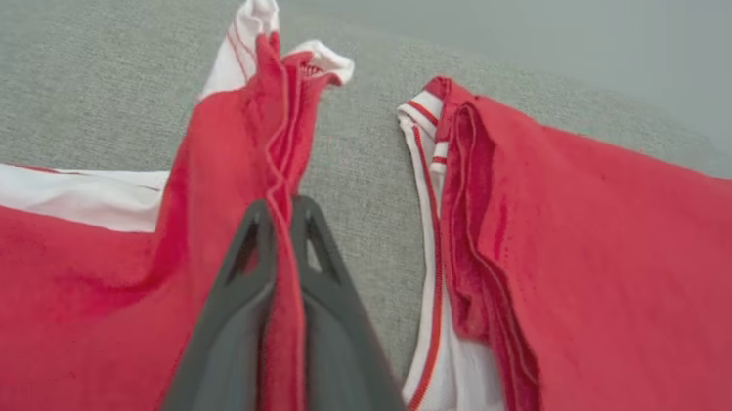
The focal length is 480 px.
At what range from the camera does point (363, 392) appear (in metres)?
0.065

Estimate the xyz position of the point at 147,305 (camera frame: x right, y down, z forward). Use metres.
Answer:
(-0.067, 0.032, 0.143)

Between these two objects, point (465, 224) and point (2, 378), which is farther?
point (465, 224)

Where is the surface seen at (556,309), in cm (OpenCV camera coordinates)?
(6.3, 3.5, 18.2)

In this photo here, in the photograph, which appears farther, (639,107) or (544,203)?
(639,107)

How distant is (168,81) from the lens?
22.8cm

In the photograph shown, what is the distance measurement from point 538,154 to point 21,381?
0.678 feet

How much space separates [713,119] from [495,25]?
336 millimetres

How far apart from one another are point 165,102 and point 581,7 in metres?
0.532

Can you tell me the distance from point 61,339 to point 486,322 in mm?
142

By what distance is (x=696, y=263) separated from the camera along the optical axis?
22.1 cm

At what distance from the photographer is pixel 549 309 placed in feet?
0.590

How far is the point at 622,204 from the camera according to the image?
225 millimetres

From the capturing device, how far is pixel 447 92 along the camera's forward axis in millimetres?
247

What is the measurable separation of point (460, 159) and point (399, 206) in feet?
0.110

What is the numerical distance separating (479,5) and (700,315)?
47.4 cm

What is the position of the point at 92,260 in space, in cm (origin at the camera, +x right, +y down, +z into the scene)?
(-8.8, 1.9, 14.5)

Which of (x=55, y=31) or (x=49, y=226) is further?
(x=55, y=31)

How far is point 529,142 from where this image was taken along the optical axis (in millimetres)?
221

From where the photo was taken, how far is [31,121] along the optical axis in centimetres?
18.9

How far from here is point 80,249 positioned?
145 millimetres

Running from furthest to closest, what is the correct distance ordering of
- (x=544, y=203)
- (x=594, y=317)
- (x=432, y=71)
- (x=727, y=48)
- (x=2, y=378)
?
(x=727, y=48) → (x=432, y=71) → (x=544, y=203) → (x=594, y=317) → (x=2, y=378)

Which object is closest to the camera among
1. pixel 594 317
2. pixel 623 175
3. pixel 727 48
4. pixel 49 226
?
pixel 49 226
